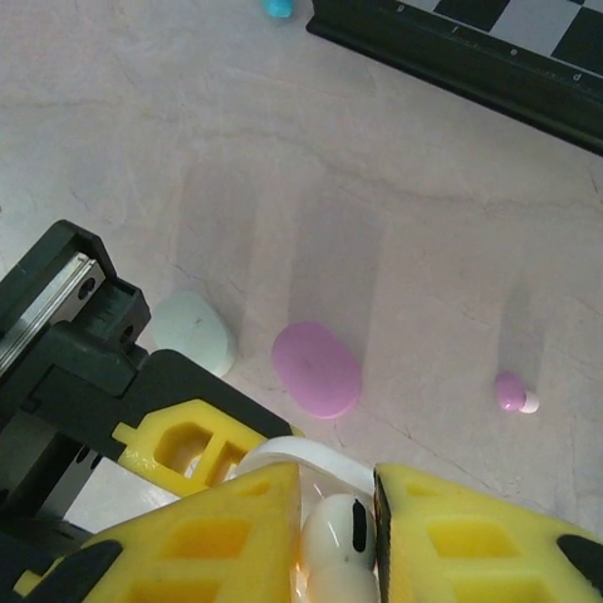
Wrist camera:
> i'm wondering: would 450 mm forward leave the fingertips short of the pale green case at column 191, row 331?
No.
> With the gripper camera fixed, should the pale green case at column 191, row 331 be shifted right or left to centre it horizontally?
right
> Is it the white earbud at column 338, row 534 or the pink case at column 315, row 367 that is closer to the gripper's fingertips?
white earbud
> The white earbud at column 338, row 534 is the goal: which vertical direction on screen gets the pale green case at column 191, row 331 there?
down
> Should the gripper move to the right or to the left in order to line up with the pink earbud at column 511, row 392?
right
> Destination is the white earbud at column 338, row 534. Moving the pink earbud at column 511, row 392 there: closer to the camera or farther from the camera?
closer
